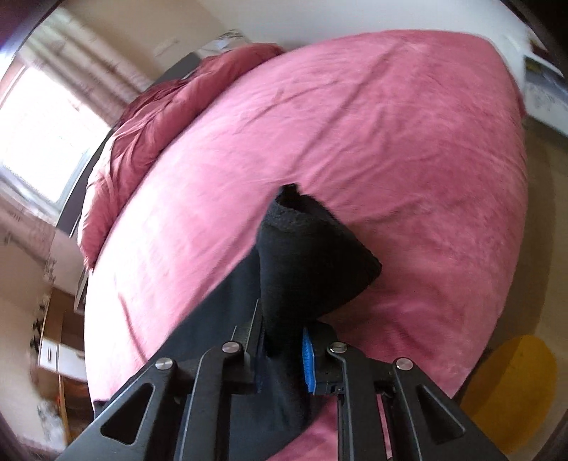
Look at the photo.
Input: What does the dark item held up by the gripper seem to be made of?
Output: It seems to be made of soft, dark fabric.
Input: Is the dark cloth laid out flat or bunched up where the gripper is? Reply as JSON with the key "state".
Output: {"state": "bunched up"}
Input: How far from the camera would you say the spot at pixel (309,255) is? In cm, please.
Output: 9.8 centimeters.
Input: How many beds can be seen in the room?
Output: Just one
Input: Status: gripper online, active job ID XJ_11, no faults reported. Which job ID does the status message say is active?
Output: XJ_11
